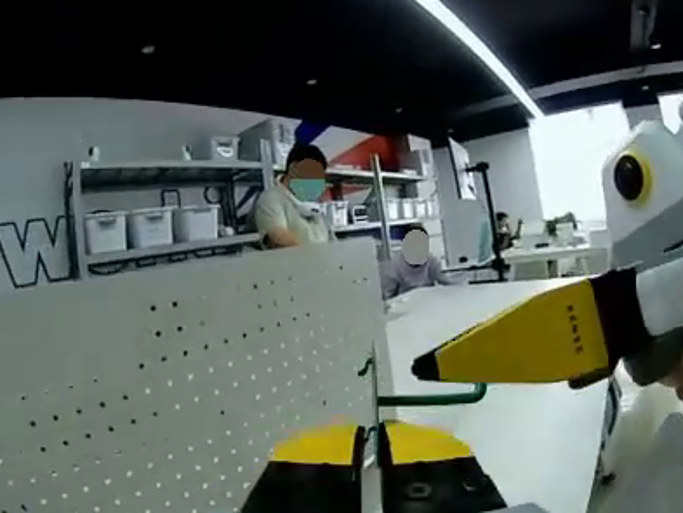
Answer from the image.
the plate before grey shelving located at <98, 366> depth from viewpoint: 0.27 metres
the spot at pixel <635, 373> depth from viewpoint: 0.09 metres
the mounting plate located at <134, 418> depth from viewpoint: 0.29 metres
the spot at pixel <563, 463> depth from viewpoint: 0.41 metres
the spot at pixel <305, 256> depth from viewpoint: 0.48 metres
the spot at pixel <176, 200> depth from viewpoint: 2.89 metres
